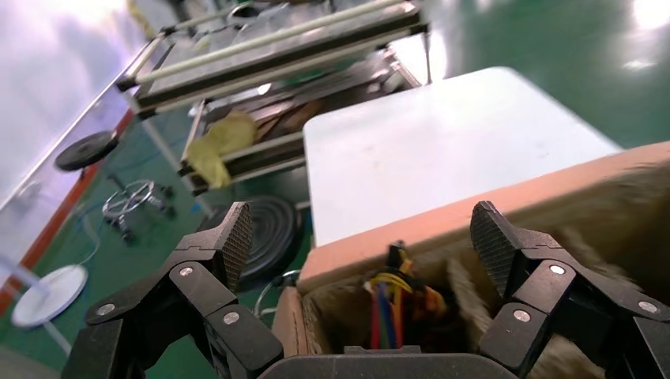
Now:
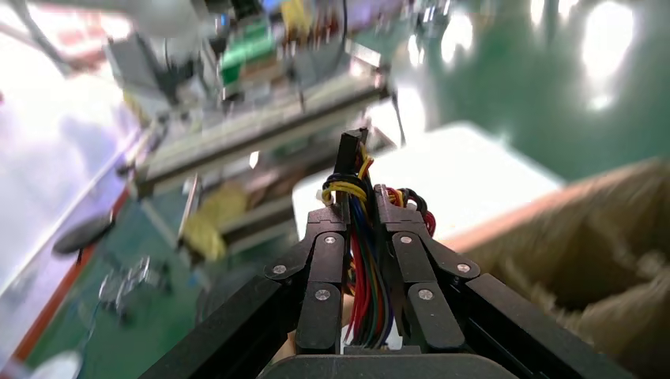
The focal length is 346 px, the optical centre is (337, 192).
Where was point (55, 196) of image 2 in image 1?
[58, 107]
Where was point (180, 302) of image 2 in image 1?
[183, 227]
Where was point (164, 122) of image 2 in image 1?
[170, 36]
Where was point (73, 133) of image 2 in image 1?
[74, 41]
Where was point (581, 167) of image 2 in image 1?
[614, 131]
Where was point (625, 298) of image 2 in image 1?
out of view
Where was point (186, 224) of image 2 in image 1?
[189, 149]
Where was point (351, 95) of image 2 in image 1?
[379, 21]
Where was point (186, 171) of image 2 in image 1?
[192, 92]
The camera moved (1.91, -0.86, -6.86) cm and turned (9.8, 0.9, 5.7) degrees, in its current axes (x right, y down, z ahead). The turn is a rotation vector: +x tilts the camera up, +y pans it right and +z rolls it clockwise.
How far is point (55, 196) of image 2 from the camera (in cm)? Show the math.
Match in image 1: (58, 107)
Lens distortion: small
Without the rotation = (58, 107) rotated by (-9.8, -0.9, -5.7) degrees = (51, 195)
Parallax in x = 51 - 55 = -4 px, too small to triangulate
Estimated depth: about 251.8 cm
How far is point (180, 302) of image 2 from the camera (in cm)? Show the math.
Match in image 1: (183, 227)
Lens distortion: small
Without the rotation = (183, 227) rotated by (-9.8, -0.9, -5.7) degrees = (178, 305)
Parallax in y = 305 - 302 = 3 px, too small to triangulate
Estimated depth: about 195.0 cm
